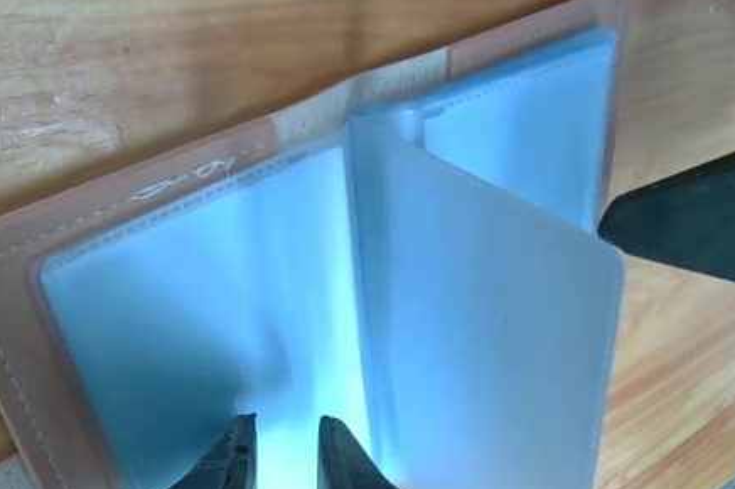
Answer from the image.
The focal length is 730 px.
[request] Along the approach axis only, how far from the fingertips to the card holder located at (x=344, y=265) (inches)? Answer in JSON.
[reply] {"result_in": 1.1}
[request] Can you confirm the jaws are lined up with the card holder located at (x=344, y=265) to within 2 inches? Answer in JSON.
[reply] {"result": true}
